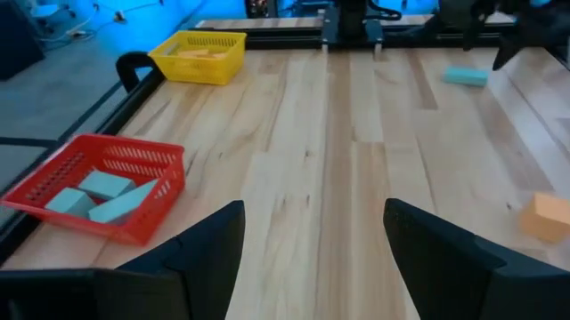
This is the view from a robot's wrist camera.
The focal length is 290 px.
### Turned upside down by a half turn, would the image show the red bin near (x=141, y=160) in its left half? Answer in JSON.
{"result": "no"}

### Would pushing the orange block near (x=545, y=214) toward the gripper mean moving it rightward in the camera's view? Answer in JSON.
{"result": "no"}

